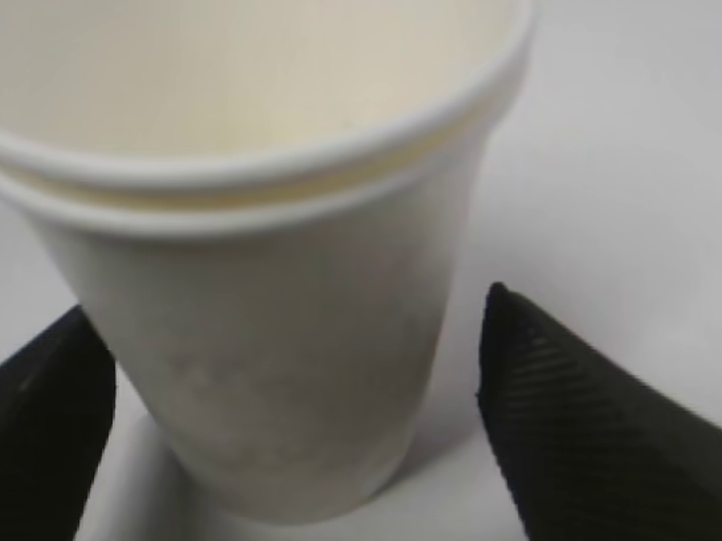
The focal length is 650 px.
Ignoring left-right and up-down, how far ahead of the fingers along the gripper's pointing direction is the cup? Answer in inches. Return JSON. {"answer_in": 1.0}
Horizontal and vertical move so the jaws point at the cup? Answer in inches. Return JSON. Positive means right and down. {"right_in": -0.4, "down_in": -1.4}
